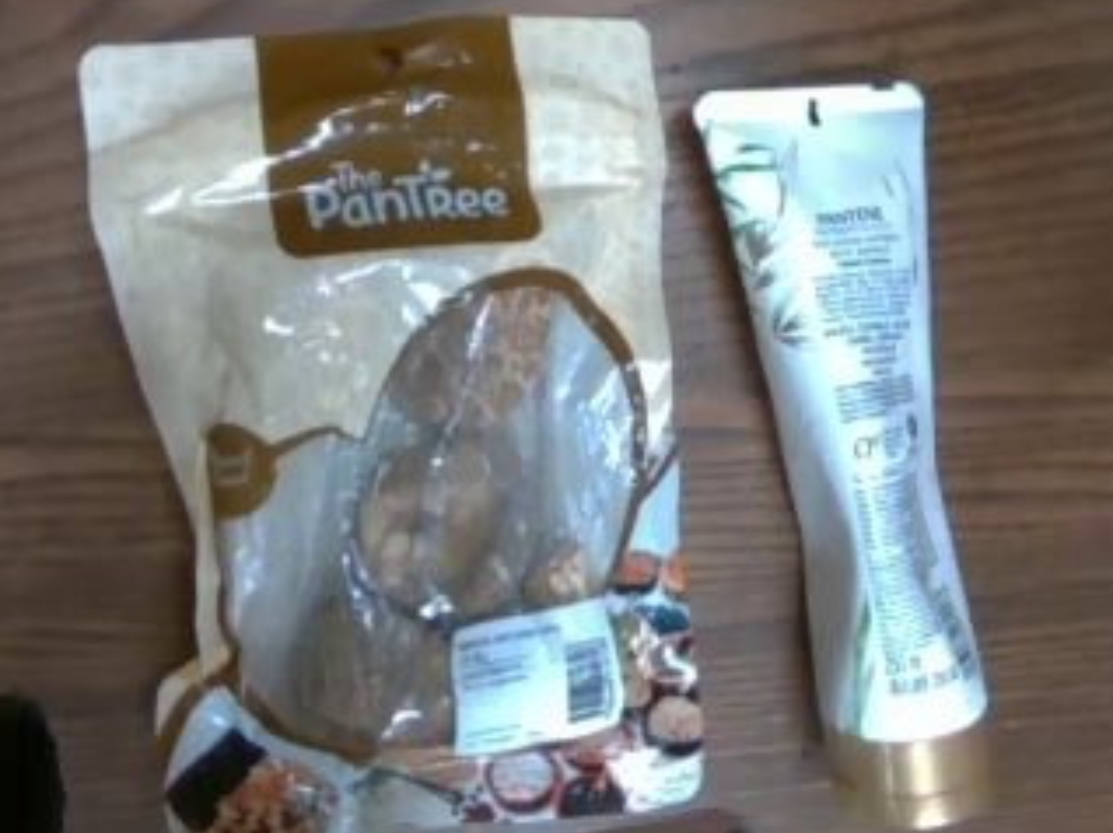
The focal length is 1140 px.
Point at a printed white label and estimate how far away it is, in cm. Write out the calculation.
Pixel: (537, 659)
Edge pixels: (455, 694), (616, 661)
Size in pixels = √((616 - 455)² + (694 - 661)²) = 164 px
Real size ≈ 4.6 cm
Depth = focal length · real size / size in pixels = 1140 · 4.6 / 164 = 32.0 cm
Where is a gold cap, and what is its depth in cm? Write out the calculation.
Pixel: (908, 782)
Edge pixels: (838, 779), (989, 776)
Size in pixels = √((989 - 838)² + (779 - 776)²) = 151 px
Real size ≈ 4.2 cm
Depth = focal length · real size / size in pixels = 1140 · 4.2 / 151 = 31.7 cm
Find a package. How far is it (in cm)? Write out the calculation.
Pixel: (379, 194)
Edge pixels: (365, 32), (431, 824)
Size in pixels = √((431 - 365)² + (824 - 32)²) = 795 px
Real size ≈ 21.7 cm
Depth = focal length · real size / size in pixels = 1140 · 21.7 / 795 = 31.1 cm
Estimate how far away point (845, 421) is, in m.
0.308
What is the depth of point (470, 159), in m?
0.306
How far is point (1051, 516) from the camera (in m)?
0.370
